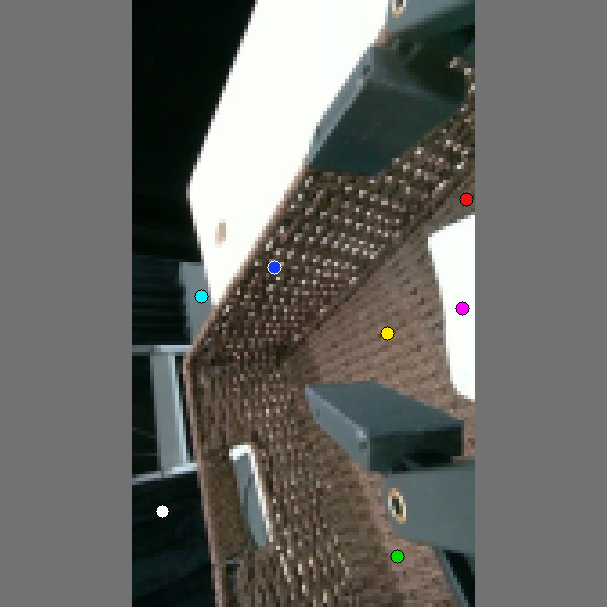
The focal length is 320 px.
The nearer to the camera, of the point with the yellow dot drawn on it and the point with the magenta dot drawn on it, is the point with the magenta dot drawn on it.
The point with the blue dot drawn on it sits 24 centimeters from the camera.
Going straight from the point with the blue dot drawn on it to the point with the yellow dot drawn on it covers 11 centimeters.
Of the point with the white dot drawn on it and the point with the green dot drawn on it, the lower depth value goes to the point with the green dot drawn on it.
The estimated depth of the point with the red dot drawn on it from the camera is 23 centimeters.
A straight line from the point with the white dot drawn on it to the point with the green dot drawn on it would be 212 centimeters long.
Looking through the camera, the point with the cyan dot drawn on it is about 249 centimeters away.
